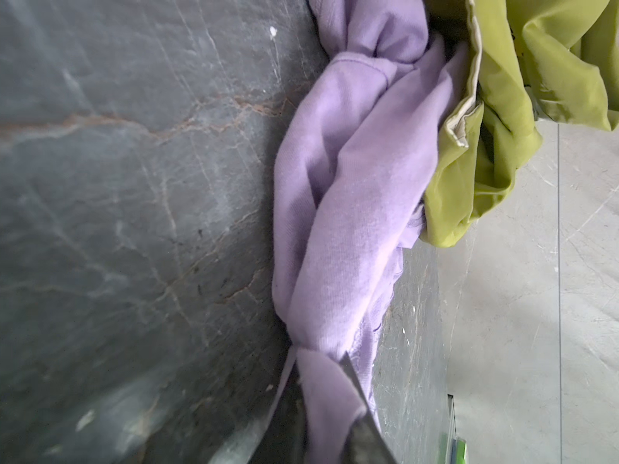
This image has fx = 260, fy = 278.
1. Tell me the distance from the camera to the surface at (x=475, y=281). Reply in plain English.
The z-distance from the camera to the surface at (x=475, y=281) is 48 cm.
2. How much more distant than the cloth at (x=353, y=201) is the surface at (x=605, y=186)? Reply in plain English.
Relative to the cloth at (x=353, y=201), the surface at (x=605, y=186) is further back by 27 cm.
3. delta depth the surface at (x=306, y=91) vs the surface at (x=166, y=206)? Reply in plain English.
Taking the surface at (x=166, y=206) as the reference, the surface at (x=306, y=91) is farther away by 6 cm.
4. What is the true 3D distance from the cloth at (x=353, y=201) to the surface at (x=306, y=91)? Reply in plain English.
Measured in 3D, the distance from the cloth at (x=353, y=201) to the surface at (x=306, y=91) is 7 cm.
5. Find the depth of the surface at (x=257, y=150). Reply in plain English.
Relative to the camera, the surface at (x=257, y=150) sits at a depth of 10 cm.
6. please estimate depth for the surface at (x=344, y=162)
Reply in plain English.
Looking through the camera, the surface at (x=344, y=162) is about 10 cm away.
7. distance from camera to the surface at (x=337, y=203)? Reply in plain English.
Looking through the camera, the surface at (x=337, y=203) is about 9 cm away.
